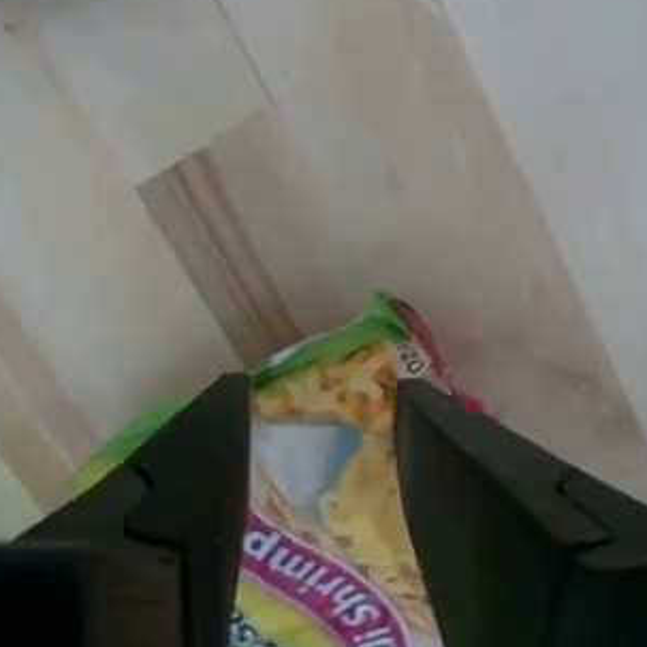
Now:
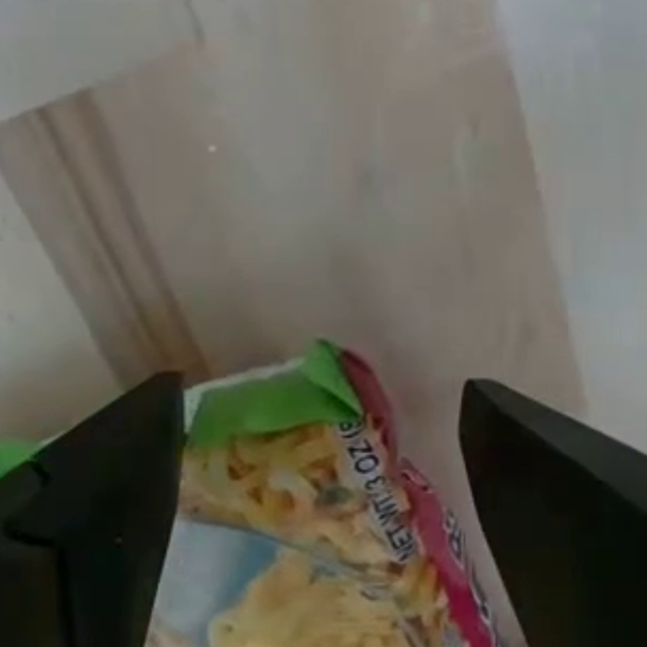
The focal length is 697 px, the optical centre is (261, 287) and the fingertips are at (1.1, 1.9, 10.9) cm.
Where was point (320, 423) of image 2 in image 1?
[379, 341]
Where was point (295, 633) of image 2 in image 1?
[383, 507]
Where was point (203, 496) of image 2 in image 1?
[306, 407]
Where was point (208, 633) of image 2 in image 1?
[319, 508]
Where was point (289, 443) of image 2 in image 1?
[360, 358]
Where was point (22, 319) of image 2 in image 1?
[168, 319]
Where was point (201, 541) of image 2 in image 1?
[305, 437]
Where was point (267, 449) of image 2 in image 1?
[347, 365]
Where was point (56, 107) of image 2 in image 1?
[184, 163]
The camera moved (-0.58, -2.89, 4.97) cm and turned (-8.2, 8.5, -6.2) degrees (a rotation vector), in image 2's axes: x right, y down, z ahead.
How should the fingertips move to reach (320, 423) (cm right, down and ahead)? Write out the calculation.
In image 1: (379, 341)
Lens distortion: small
Corrected for the turn = (379, 341) rotated by (8.2, -8.5, 6.2) degrees = (273, 248)
Parallax in y = 248 - 423 = -175 px
Pixels from centre = 248 - 287 = -39 px
Depth = (focal length * move down - pixels from centre * move ahead) / parallax = (697 * (-2.89) - (-39) * 4.97) / (-175) = (-2014.33 - (-193.83)) / (-175) = -1820.5 / (-175) = 10.4 cm
Right of the camera = (x - centre x) * depth / focal length = (320 - 261) * 10.4 / 697 = 0.9 cm
Down from the camera = (y - centre y) * depth / focal length = (423 - 287) * 10.4 / 697 = 2.0 cm
From the fingertips = (right, down, depth) - fingertips = (0.9, 2.0, 10.4) - (1.1, 1.9, 10.9) = (-0.2, 0.1, -0.5) cm
Between the fingers? yes
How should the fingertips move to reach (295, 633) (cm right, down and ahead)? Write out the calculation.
In image 1: (383, 507)
Lens distortion: small
Corrected for the turn = (383, 507) rotated by (8.2, -8.5, 6.2) degrees = (258, 405)
Parallax in y = 405 - 633 = -228 px
Pixels from centre = 405 - 287 = 118 px
Depth = (focal length * move down - pixels from centre * move ahead) / parallax = (697 * (-2.89) - 118 * 4.97) / (-228) = (-2014.33 - 586.46) / (-228) = -2600.79 / (-228) = 11.4 cm
Right of the camera = (x - centre x) * depth / focal length = (295 - 261) * 11.4 / 697 = 0.6 cm
Down from the camera = (y - centre y) * depth / focal length = (633 - 287) * 11.4 / 697 = 5.7 cm
From the fingertips = (right, down, depth) - fingertips = (0.6, 5.7, 11.4) - (1.1, 1.9, 10.9) = (-0.5, 3.8, 0.5) cm
Between the fingers? no
